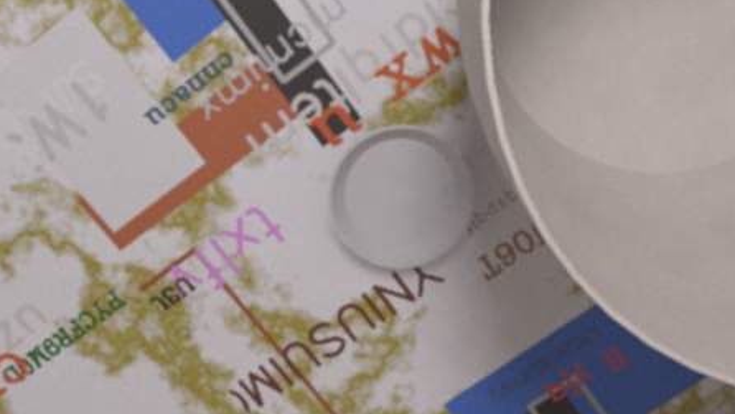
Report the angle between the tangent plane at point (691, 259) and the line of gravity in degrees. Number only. 9
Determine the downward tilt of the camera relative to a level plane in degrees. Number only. 75
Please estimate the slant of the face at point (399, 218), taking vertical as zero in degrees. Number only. 90
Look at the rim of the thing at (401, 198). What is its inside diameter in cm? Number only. 5
